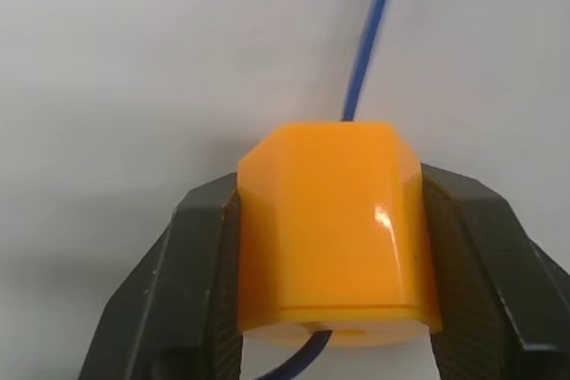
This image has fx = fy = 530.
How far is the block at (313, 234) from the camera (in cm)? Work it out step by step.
Physical span ≈ 2.9 cm
Edge pixels: (241, 236), (426, 231)
Span in the image = √((426 − 241)² + (236 − 231)²) = 185 px
Distance = focal length × physical span ÷ span in the image = 530 × 2.9 ÷ 185 = 8.3 cm
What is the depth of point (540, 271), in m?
0.063
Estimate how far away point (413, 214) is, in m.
0.081
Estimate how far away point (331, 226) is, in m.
0.076
